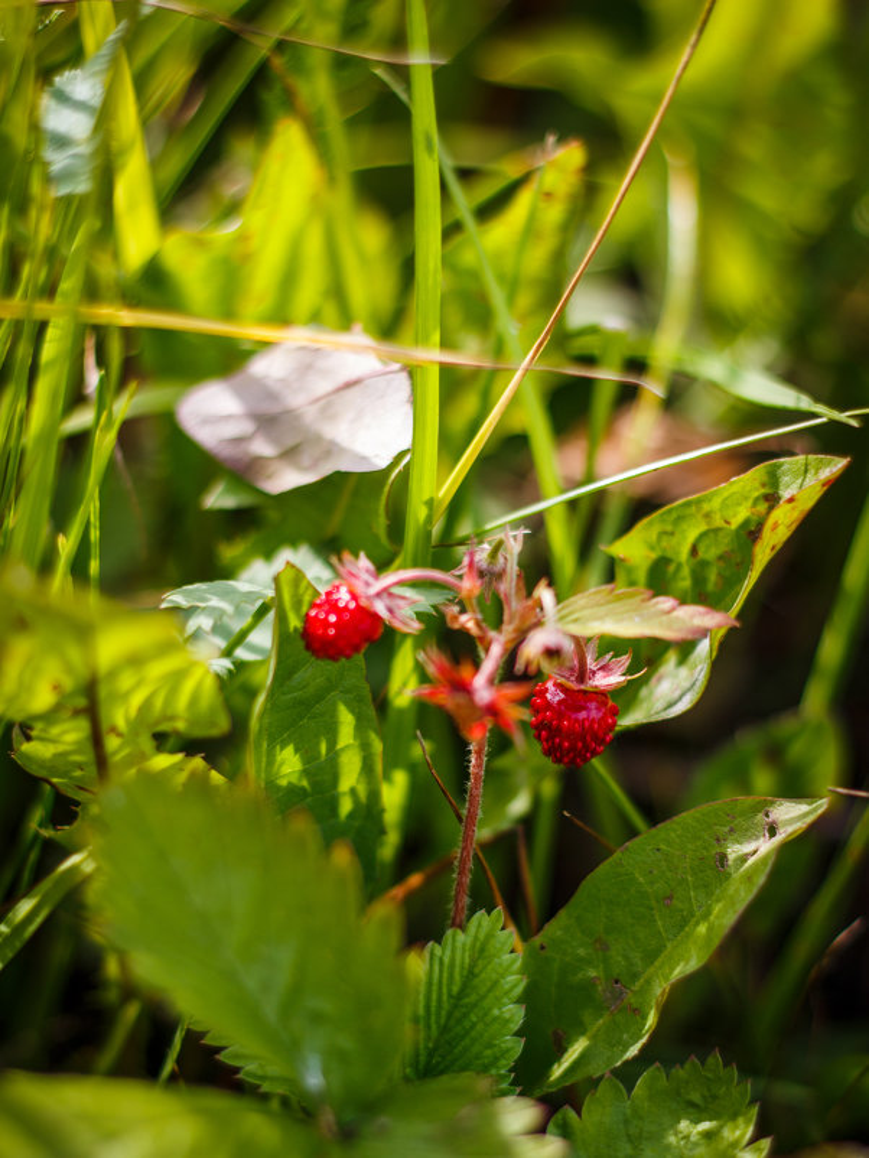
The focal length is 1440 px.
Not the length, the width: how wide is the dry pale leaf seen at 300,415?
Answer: 0.018 meters.
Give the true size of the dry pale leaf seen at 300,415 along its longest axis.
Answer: 0.030 meters.
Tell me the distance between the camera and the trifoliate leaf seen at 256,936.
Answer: 0.130 meters.
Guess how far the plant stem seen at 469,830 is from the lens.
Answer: 0.157 meters.
